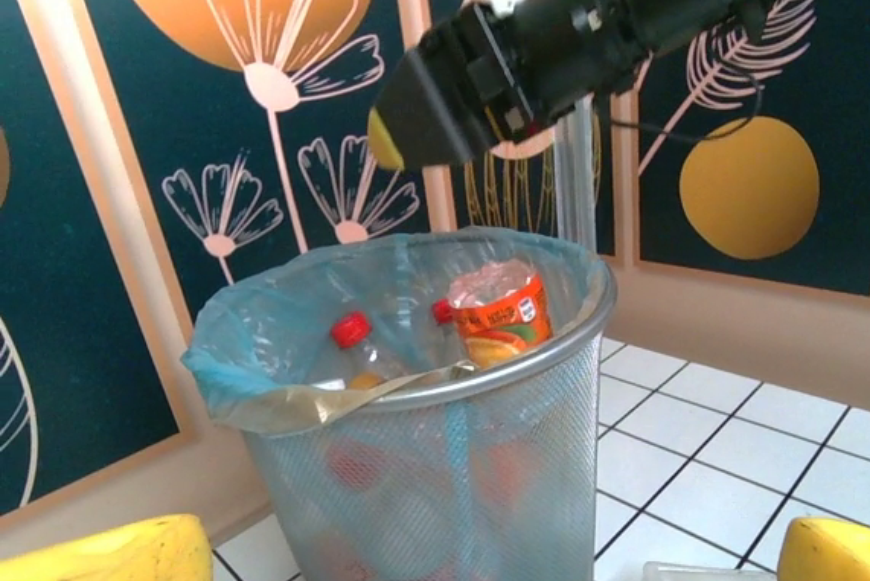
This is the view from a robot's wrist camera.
[request] Teleop check — nudging the hand 0.3 metres forward, would it still be short of the bin at (435, 499)?
[reply] no
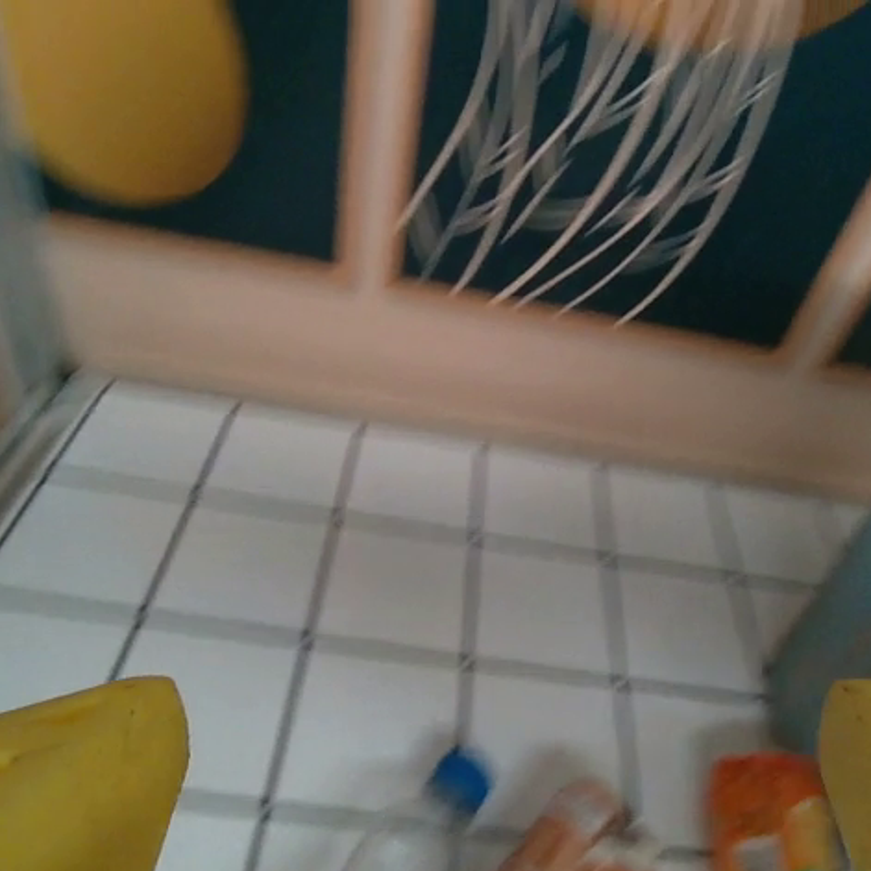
[request] Teleop check — nudging the hand 0.4 metres forward, would it still be short of the bottle at (391, 858)?
[reply] no
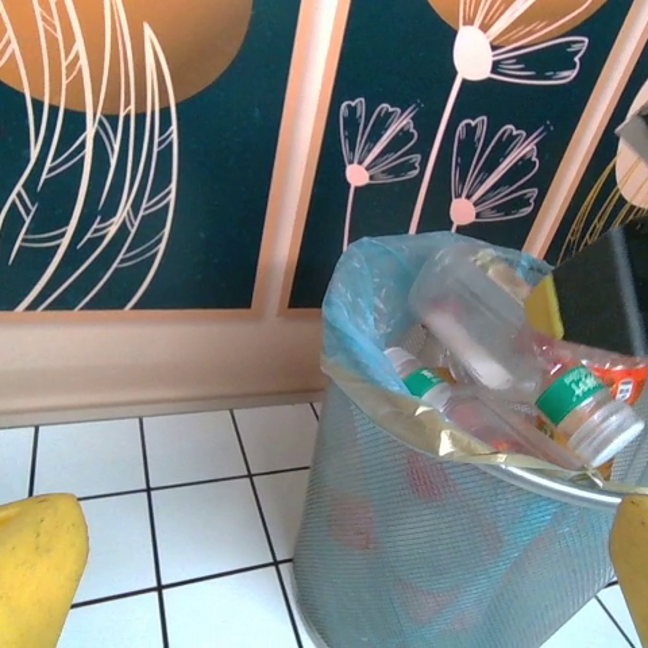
[request] Teleop check — nudging the hand 0.096 metres forward, would it still be short of the bin at (428, 546)?
[reply] yes
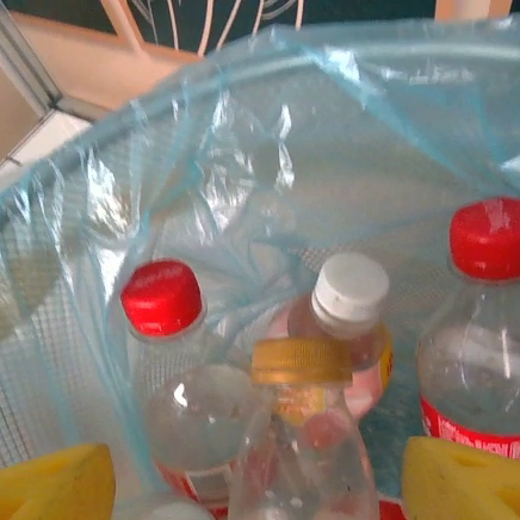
[request] Teleop check — nudging the hand 0.1 metres forward, would it still be short of the red cap at (496, 233)?
[reply] no
